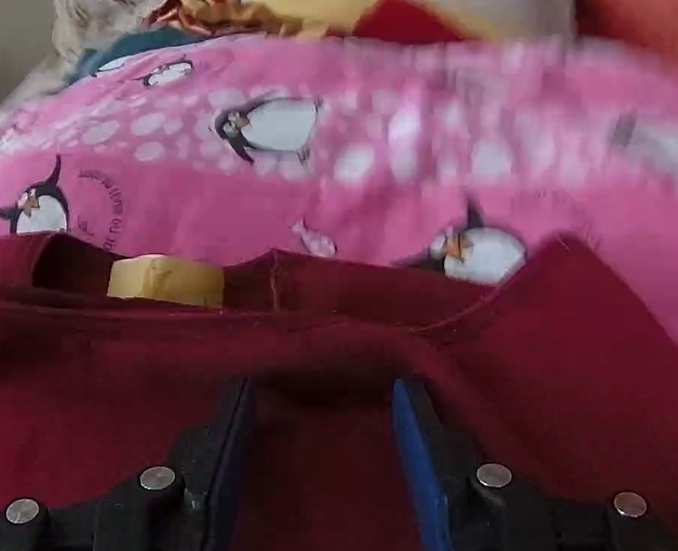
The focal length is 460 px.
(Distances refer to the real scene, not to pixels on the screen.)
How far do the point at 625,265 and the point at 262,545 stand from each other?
13.8 cm

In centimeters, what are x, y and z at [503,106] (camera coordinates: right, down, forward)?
(8.2, -8.3, 20.8)

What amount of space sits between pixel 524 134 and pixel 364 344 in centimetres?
13.4

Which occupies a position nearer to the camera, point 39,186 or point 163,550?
point 163,550

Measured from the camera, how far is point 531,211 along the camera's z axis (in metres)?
0.160

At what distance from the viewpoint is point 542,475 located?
0.096 m

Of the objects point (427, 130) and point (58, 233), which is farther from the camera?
point (427, 130)

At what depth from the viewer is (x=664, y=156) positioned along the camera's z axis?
162 mm

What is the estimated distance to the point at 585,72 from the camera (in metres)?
0.230

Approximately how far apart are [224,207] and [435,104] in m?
0.112

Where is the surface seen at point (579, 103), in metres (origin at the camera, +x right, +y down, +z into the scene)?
(0.125, -0.088, 0.204)

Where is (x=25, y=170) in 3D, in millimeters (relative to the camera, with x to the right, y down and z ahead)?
(-159, -54, 192)

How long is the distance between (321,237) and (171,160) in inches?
3.23

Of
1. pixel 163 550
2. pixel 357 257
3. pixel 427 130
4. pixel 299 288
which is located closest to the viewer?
pixel 163 550

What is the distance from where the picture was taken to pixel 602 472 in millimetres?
93

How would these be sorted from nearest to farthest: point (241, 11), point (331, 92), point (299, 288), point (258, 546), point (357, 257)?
1. point (258, 546)
2. point (299, 288)
3. point (357, 257)
4. point (331, 92)
5. point (241, 11)

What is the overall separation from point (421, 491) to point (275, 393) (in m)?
0.052

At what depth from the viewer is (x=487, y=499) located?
71 mm

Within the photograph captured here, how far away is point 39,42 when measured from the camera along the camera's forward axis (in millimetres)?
974

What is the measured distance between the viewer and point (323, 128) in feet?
0.689

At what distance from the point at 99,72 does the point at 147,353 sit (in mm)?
318

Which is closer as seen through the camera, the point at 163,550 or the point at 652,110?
the point at 163,550

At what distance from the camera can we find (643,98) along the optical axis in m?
0.202
